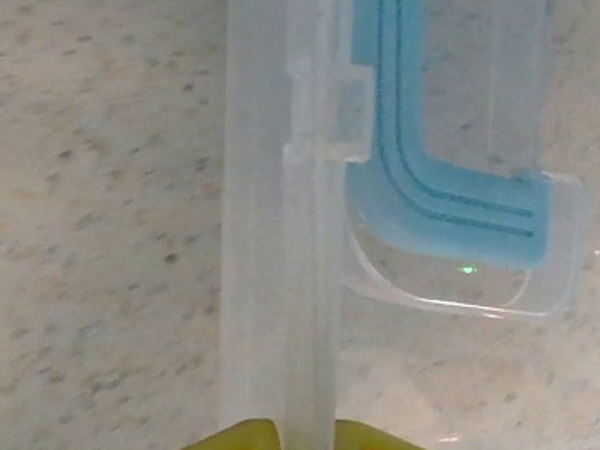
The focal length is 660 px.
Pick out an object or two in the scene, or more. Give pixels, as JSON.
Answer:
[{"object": "thin lid wall", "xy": [278, 152]}]

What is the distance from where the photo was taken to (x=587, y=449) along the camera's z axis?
19.6 centimetres

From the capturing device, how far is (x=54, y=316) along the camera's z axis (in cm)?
17.3

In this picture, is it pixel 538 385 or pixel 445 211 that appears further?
pixel 538 385

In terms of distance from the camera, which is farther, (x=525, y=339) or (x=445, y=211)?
(x=525, y=339)

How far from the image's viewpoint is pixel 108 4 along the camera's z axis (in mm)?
170

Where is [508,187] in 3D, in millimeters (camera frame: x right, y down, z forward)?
(57, -10, 179)

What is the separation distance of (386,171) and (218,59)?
0.054 meters

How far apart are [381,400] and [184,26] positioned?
116 millimetres

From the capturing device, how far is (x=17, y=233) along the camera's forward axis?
17.1 centimetres

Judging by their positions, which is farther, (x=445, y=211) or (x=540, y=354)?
(x=540, y=354)

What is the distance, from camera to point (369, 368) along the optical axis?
0.185m

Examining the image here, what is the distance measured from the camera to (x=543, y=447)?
194 millimetres

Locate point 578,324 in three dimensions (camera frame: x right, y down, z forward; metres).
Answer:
(0.082, 0.029, 0.193)

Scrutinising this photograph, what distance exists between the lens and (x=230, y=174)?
17.7 centimetres

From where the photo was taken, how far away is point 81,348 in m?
0.175

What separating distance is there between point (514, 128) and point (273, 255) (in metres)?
0.077

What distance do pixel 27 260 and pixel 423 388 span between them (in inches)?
4.50
